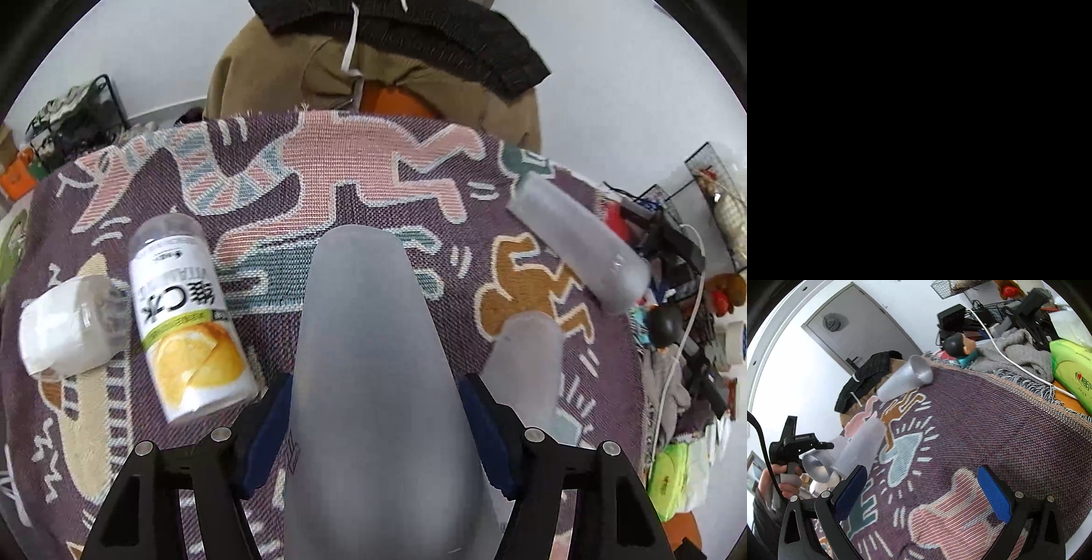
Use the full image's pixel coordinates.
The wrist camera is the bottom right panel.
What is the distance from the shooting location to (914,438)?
0.245 metres

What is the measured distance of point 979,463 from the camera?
14.0 centimetres

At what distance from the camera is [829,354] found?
1.168m

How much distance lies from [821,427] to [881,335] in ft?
5.028

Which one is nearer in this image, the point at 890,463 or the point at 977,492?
the point at 977,492

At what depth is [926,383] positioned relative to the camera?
0.324 m

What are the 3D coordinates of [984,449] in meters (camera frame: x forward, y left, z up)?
(0.145, -0.075, -0.025)

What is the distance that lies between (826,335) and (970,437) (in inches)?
74.90

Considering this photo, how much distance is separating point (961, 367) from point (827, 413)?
6.209 feet

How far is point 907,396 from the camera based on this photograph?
0.378 meters

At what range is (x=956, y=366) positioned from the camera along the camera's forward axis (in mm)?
289

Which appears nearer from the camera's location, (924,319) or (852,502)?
(852,502)

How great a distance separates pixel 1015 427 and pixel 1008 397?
5.3 centimetres

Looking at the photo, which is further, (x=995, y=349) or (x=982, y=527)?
(x=995, y=349)

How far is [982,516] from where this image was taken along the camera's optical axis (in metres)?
0.102

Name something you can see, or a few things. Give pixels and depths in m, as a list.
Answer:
- cloth (984,431): 0.159 m

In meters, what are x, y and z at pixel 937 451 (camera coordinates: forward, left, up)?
(0.190, -0.024, -0.033)

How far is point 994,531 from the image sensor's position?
3.30 inches
